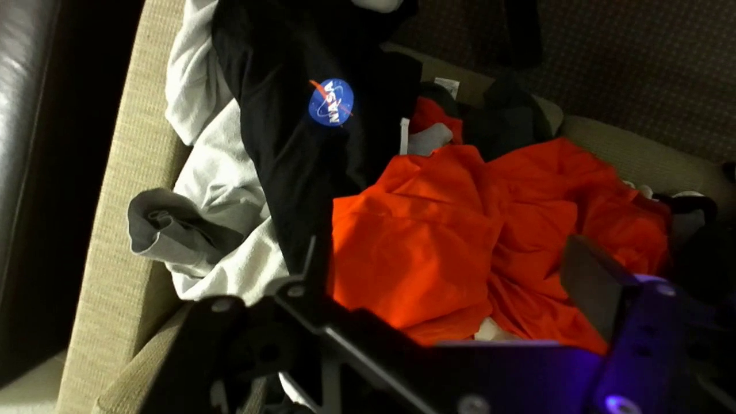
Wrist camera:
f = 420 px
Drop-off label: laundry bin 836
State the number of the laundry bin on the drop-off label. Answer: Bin 836
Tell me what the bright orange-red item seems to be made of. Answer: It seems to be made of a soft, thin fabric.
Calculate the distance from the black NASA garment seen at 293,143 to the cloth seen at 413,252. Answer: 0.20 m
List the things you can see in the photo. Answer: There are several crumpled garments in black, light grey and orange-red, a beige upholstered piece of furniture, a dark carpet and parts of a black gripper.
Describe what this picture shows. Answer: A robot gripper is positioned over a pile of rumpled clothes lying on beige upholstered furniture.
